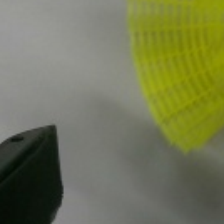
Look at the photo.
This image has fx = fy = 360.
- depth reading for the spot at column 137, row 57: 14.3 cm.
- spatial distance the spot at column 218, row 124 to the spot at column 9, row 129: 8.0 cm.
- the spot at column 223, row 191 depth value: 13.6 cm.
